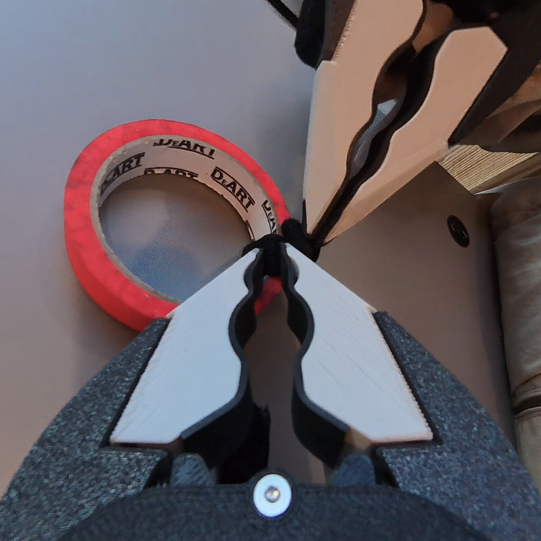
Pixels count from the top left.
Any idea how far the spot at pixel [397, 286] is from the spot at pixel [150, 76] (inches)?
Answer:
8.2 inches
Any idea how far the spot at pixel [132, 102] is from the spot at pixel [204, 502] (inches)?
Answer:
7.5 inches
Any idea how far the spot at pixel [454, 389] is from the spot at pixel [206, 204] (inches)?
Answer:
5.7 inches
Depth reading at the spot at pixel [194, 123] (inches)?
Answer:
7.7 inches
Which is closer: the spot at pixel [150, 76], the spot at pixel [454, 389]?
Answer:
The spot at pixel [454, 389]
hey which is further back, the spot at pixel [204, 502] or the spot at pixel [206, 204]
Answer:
The spot at pixel [206, 204]
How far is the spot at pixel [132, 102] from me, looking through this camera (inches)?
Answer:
7.1 inches
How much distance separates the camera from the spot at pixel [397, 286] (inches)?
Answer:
9.5 inches
